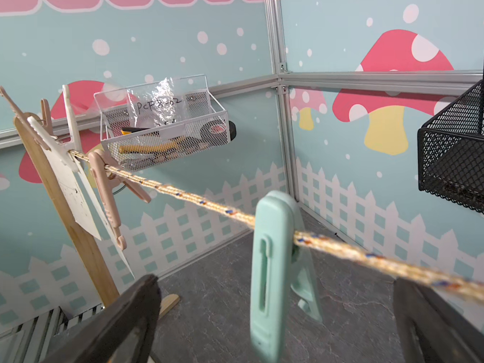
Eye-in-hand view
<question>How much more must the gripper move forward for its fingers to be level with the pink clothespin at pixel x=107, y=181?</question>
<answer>Still 0.104 m.</answer>
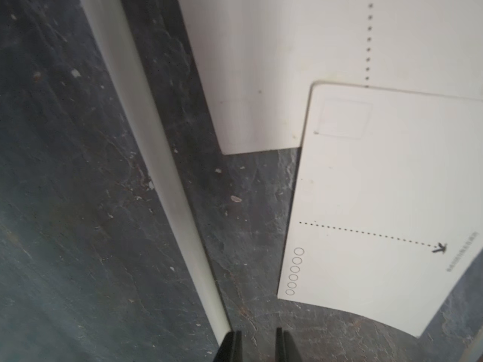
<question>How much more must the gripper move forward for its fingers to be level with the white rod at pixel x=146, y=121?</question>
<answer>Still 0.073 m.</answer>
